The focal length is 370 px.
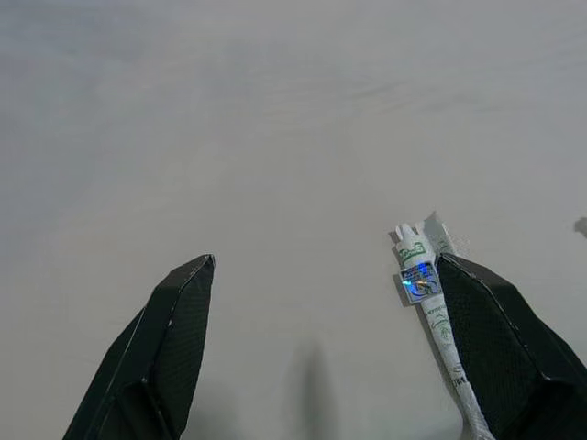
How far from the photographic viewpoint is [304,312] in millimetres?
217

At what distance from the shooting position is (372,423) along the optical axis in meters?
0.184

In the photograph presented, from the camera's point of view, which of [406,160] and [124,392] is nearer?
[124,392]

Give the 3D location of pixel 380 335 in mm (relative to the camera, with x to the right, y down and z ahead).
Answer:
(49, 68, 210)

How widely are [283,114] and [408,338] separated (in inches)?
8.67

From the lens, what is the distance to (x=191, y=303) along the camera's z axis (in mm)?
87

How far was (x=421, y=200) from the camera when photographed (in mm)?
268

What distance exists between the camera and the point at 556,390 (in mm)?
62

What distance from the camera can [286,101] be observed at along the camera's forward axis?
1.153ft

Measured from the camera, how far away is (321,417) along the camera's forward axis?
0.610ft

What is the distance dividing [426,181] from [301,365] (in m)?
0.165

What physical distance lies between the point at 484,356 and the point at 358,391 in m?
0.129

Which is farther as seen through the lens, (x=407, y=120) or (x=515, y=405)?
(x=407, y=120)

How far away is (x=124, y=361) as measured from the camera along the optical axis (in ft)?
0.216

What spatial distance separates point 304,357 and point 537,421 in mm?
148

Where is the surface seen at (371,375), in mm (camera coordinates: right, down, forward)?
(41, 85, 198)

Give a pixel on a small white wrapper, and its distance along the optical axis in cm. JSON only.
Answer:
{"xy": [431, 303], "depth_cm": 21.2}

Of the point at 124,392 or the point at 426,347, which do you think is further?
the point at 426,347
